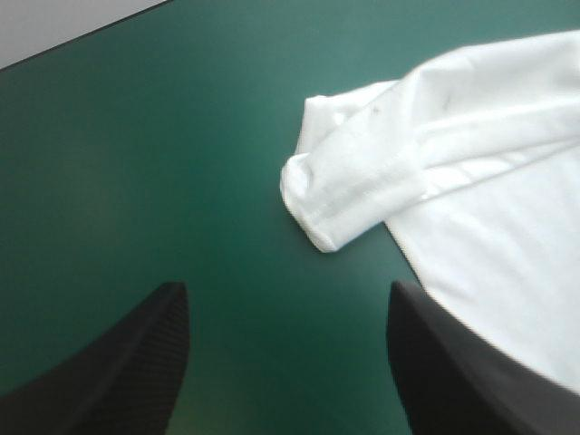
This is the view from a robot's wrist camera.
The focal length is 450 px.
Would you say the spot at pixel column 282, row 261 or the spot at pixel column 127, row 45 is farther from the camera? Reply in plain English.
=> In terms of distance to the camera, between the spot at pixel column 282, row 261 and the spot at pixel column 127, row 45 the larger belongs to the spot at pixel column 127, row 45.
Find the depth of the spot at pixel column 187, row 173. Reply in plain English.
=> Looking through the camera, the spot at pixel column 187, row 173 is about 28.2cm away.
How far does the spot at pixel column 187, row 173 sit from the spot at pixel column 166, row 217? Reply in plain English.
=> A string stretched from the spot at pixel column 166, row 217 to the spot at pixel column 187, row 173 would measure 3.1cm.
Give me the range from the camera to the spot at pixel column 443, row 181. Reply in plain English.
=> From where the picture was taken, the spot at pixel column 443, row 181 is about 26.2cm away.
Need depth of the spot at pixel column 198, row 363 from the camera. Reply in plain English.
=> Seen from the camera, the spot at pixel column 198, row 363 lies at a depth of 25.7cm.
